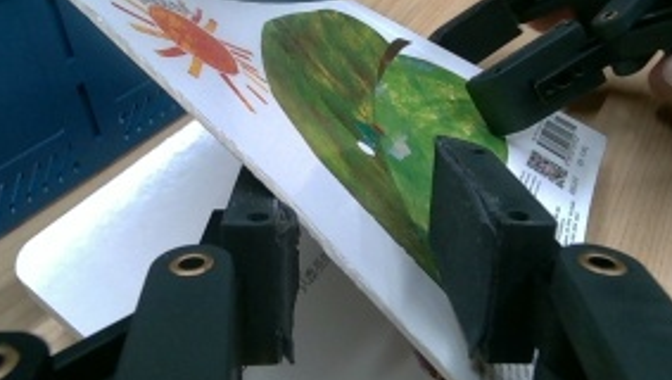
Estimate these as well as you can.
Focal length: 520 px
Q: 0.05 meters: is pixel 511,203 farther than that from the camera?
A: Yes B: No
A: A
Q: Tell which is farther away: pixel 103,312 or pixel 347,229.
A: pixel 103,312 B: pixel 347,229
A: A
Q: In the actual world, pixel 402,53 is how far from pixel 283,290?
A: 0.365 meters B: 0.230 meters C: 0.146 meters D: 0.577 meters
A: C
Q: I need to know which is nearer the camera, pixel 283,290 or pixel 402,53.
A: pixel 402,53 B: pixel 283,290
A: B
Q: What is the depth value of pixel 632,269?
A: 0.017 meters B: 0.068 meters C: 0.034 meters D: 0.138 meters
A: B
